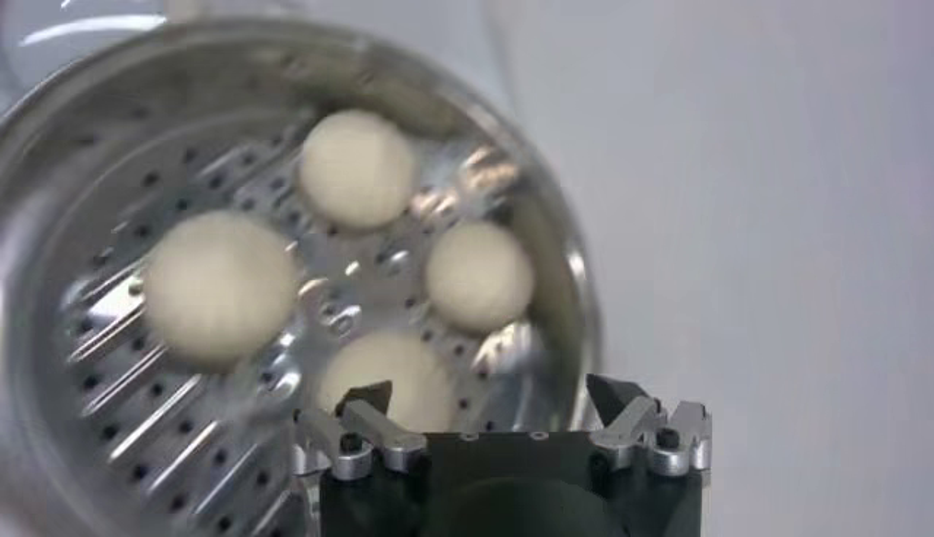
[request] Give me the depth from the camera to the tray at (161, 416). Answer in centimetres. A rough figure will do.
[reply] 24 cm
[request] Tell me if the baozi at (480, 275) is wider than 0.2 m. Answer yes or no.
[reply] No
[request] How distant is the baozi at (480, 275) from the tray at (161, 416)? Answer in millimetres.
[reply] 185 mm
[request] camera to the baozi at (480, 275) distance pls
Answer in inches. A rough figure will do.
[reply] 12 in
